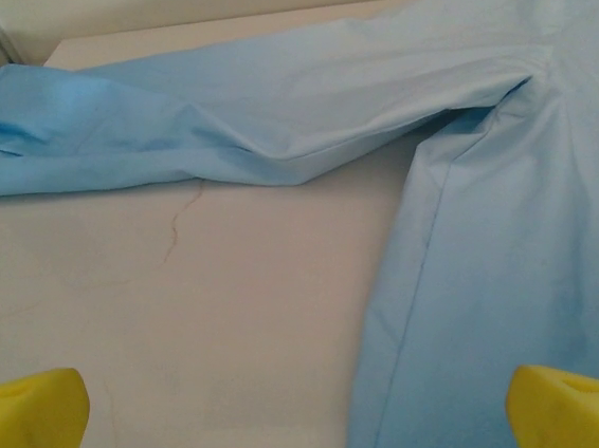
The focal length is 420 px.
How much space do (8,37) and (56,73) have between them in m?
0.216

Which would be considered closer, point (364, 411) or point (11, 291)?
point (364, 411)

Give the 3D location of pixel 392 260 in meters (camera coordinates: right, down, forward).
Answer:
(0.044, 0.017, 0.197)

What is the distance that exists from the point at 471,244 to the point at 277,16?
0.329 metres

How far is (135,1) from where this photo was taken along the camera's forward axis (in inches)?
16.63

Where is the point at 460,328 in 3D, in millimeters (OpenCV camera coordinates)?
(66, 43, 171)

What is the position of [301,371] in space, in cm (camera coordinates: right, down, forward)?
(0.1, 6.5, 18.1)

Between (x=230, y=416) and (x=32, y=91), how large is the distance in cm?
27.9

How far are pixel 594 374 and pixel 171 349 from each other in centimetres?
17.4

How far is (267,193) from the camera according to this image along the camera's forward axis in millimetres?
255

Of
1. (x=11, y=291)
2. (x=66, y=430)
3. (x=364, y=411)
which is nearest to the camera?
(x=66, y=430)

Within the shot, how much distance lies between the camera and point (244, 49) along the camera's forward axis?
13.95 inches

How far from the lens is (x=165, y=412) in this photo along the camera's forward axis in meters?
0.175

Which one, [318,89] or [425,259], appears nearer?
[425,259]

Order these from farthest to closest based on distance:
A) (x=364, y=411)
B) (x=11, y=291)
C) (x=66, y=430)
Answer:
(x=11, y=291) > (x=364, y=411) > (x=66, y=430)

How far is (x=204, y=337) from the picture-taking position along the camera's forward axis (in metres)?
0.196

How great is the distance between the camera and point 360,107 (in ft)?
0.868

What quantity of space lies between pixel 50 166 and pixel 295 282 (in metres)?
0.178

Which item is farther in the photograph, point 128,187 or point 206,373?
point 128,187

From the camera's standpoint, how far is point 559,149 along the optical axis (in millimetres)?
217

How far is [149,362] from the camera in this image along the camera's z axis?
0.190 m

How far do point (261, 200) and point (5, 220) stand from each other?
0.554 ft

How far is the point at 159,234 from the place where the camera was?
0.243m
